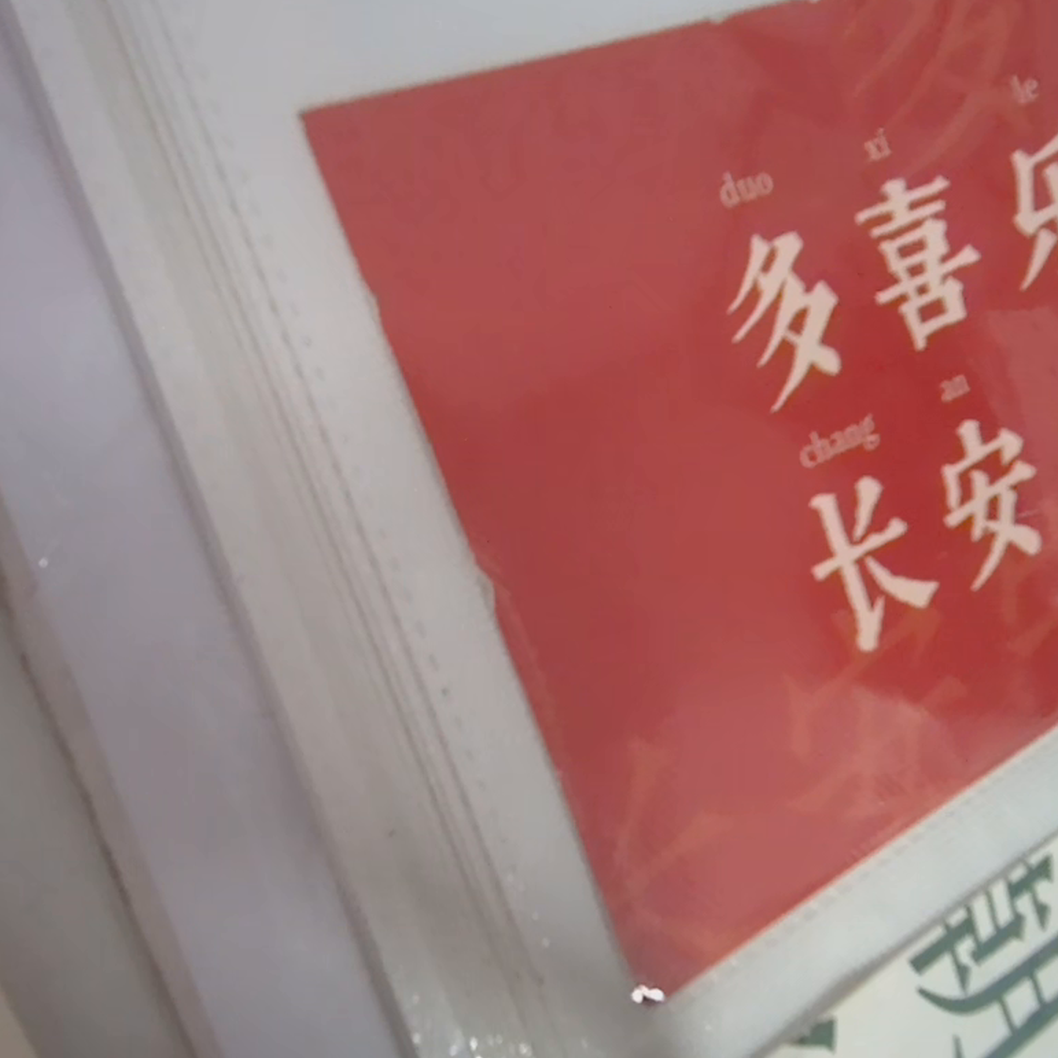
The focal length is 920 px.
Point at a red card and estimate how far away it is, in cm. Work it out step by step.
Position in the image: (869, 309)
Edges: (777, 6), (1055, 725)
Size in the image = √((1055 − 777)² + (725 − 6)²) = 771 px
Actual size ≈ 10.5 cm
Depth = focal length × actual size ÷ size in the image = 920 × 10.5 ÷ 771 = 12.5 cm
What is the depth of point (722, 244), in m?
0.12
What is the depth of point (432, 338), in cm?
10.8
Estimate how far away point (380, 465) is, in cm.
10.6
